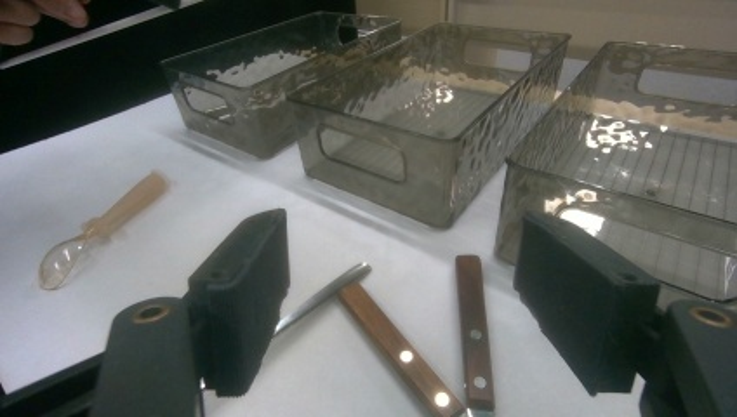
> Depth estimate for the surface at (49, 136), please. [centimetres] Number only.
54.2
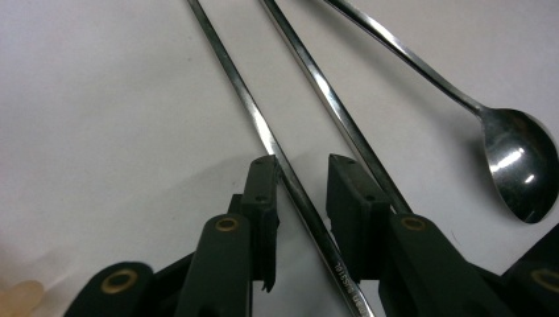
> Depth estimate for the spoon @ (521, 172), please. [centimetres] Number only.
11.6
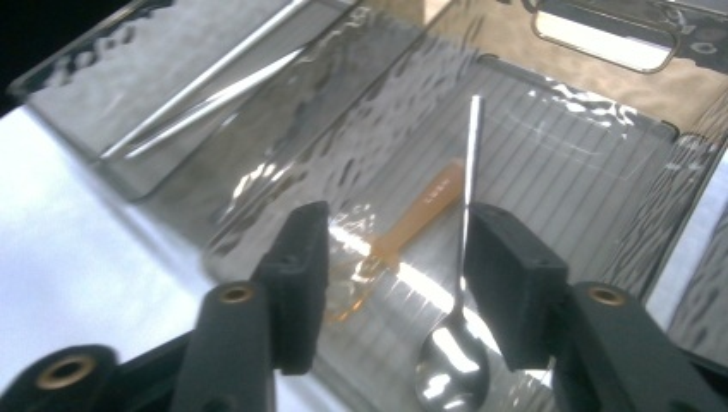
> Depth estimate for the surface at (459, 145), please. [centimetres] Number only.
26.5
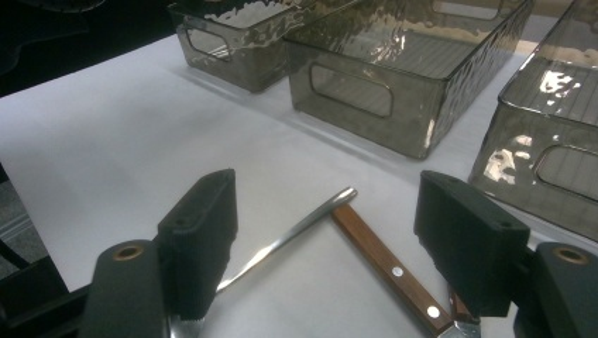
> Depth estimate for the thin metal handle @ (296, 228), please. [centimetres] Number only.
21.7
